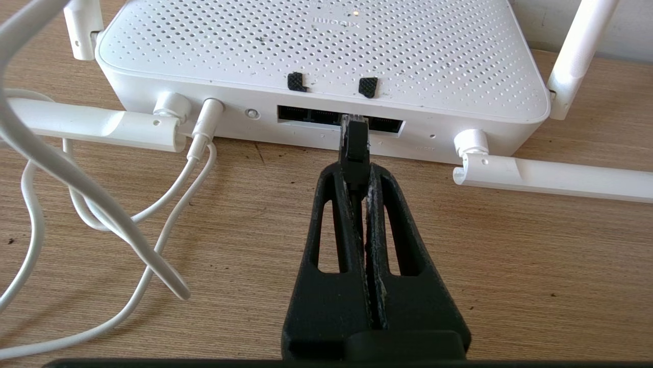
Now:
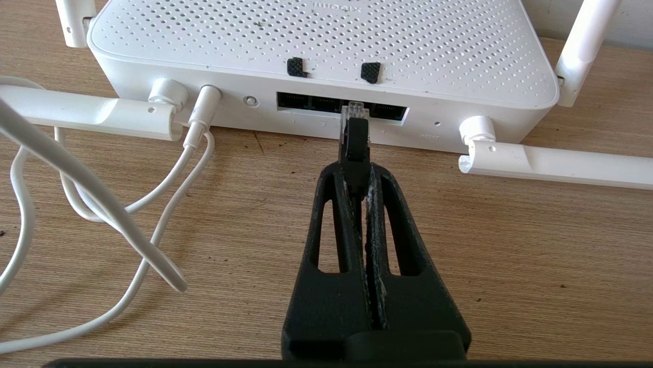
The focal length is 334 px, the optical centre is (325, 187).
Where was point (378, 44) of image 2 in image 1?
[375, 59]
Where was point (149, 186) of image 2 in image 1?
[153, 195]
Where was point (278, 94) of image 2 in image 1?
[279, 107]
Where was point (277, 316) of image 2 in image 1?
[276, 322]
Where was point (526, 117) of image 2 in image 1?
[518, 131]
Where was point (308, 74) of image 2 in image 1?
[307, 89]
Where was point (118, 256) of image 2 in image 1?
[122, 263]
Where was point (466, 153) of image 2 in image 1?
[460, 165]
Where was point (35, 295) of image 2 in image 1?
[43, 301]
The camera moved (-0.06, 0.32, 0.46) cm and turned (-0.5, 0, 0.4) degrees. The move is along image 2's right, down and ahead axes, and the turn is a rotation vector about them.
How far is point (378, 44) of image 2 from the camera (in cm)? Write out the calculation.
In image 1: (375, 59)
Lens distortion: small
With the camera's turn undone = (375, 59) rotated by (0.5, 0, -0.4) degrees = (374, 55)
Disparity in y = 55 − 44 = 11 px
Pixels from centre = 55 − 187 = -132 px
Depth = (focal length × move down − pixels from centre × move ahead) / disparity = (334 × 0.32 − (-132) × 0.46) / 11 = (106.88 − (-60.72)) / 11 = 167.6 / 11 = 15.2 cm
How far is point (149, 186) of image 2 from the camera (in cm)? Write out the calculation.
In image 1: (153, 195)
Lens distortion: small
With the camera's turn undone = (153, 195) rotated by (0.5, 0, -0.4) degrees = (153, 193)
Disparity in y = 193 − 186 = 7 px, too small to triangulate
Estimated depth ≈ 13.7 cm
